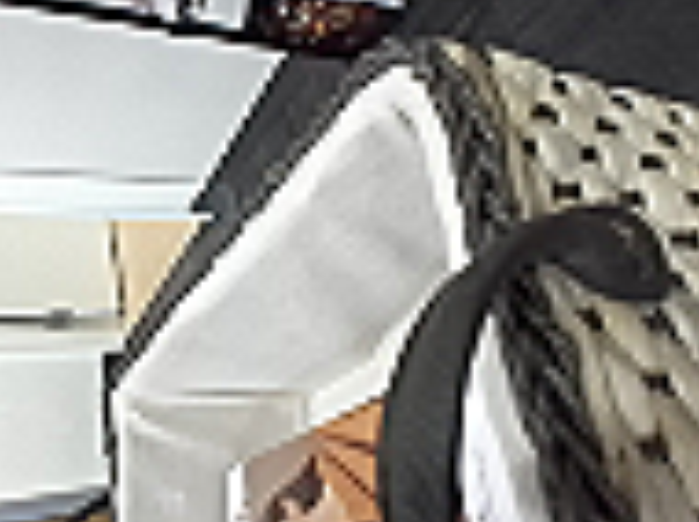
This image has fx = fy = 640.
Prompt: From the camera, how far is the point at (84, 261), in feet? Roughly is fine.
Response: 9ft

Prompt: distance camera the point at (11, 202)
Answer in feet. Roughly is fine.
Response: 6ft

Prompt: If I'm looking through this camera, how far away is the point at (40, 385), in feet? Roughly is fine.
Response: 9ft

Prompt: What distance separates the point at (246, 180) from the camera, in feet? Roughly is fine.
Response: 7ft

